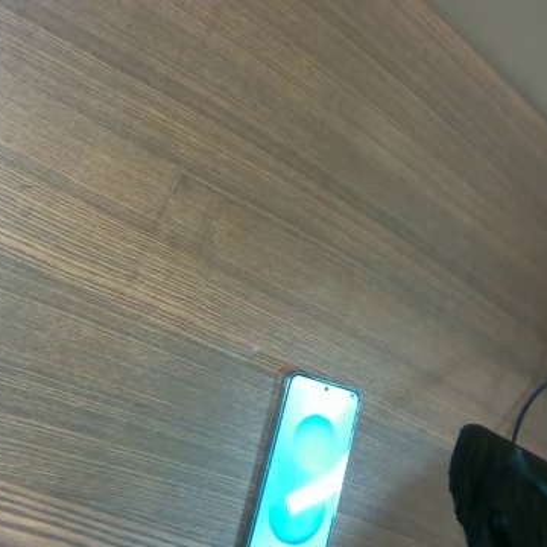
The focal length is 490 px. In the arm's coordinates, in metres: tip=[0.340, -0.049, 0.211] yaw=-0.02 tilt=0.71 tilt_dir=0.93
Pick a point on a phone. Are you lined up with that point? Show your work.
Phone: pixel (319, 403)
Where the gripper would land if lowered vertically: (51, 363)
Offset right in the picture ≈ 0.195 m
Offset up in the picture ≈ -0.035 m
Picture right, in the arm's axes = (cos(yaw), sin(yaw)) = (cos(-0.02), sin(-0.02)) = (1.000, -0.020)
Picture up, in the arm's axes = (-sin(yaw), cos(yaw)) = (0.020, 1.000)
Move = offset right × picture right + offset up × picture up = 0.195 × (1.000, -0.020) + (-0.035) × (0.020, 1.000) = (0.194, -0.039) m
Goal = tip + move = (0.340, -0.049) + (0.194, -0.039) = (0.534, -0.088) m
Distance to move = √(0.194² + (-0.039)²) = 0.198 m
Lined up (within 0.02 m)? 0.198 ≥ 0.02, so no
